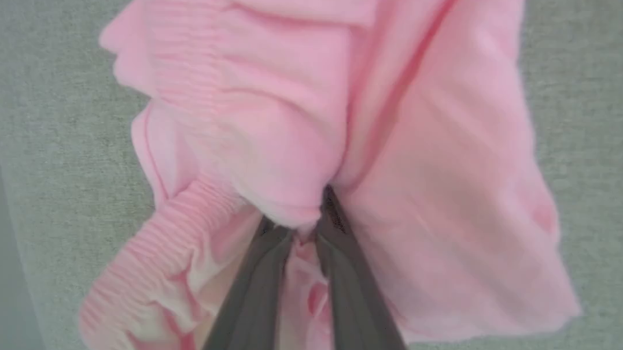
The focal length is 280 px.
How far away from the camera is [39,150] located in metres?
0.140

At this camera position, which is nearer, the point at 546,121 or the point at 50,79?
the point at 546,121

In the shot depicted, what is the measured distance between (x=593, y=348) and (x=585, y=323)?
14 mm

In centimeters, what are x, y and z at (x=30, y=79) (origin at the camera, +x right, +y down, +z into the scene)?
(-14.9, -5.1, 13.4)

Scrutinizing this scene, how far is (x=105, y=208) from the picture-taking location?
13.5 centimetres

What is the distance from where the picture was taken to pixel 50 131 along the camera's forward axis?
13.5 cm

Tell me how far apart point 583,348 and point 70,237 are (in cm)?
24.9

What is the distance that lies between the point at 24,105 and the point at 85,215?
0.070 m

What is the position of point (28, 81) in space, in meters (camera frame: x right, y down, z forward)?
(-0.151, -0.050, 0.135)

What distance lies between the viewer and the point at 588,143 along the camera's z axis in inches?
3.87

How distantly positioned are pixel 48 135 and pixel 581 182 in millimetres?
238

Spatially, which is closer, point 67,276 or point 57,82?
point 57,82

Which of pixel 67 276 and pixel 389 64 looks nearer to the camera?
pixel 389 64

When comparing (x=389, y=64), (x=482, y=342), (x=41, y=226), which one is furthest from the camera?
(x=41, y=226)

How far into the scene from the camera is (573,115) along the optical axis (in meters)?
0.097

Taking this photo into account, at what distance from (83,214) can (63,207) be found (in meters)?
0.015

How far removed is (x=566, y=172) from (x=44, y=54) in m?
0.234

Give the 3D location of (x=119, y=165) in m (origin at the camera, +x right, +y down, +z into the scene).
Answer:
(-0.092, -0.005, 0.128)

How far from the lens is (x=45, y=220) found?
14.7 cm

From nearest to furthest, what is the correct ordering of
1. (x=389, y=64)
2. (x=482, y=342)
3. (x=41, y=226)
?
1. (x=389, y=64)
2. (x=482, y=342)
3. (x=41, y=226)

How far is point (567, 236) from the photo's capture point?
10.5 centimetres

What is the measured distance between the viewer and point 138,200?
0.426 feet

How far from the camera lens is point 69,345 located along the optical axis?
0.538 ft
